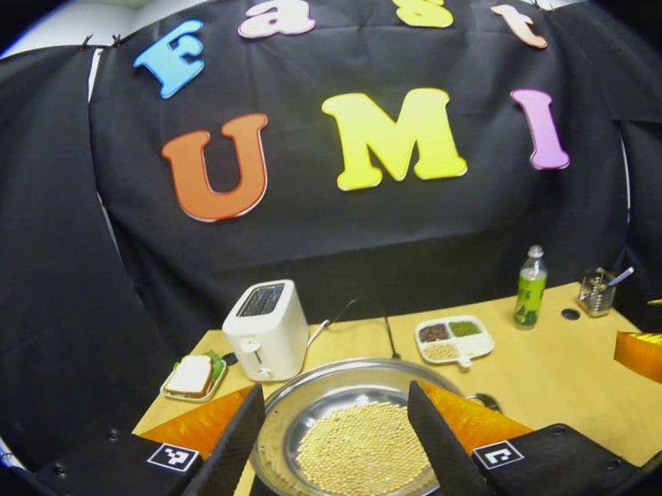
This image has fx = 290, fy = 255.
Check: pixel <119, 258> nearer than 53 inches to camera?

yes

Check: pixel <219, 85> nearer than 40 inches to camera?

yes

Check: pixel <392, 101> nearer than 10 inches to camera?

no

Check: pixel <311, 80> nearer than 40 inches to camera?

yes

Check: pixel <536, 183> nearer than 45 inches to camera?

yes

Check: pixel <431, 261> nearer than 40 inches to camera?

yes

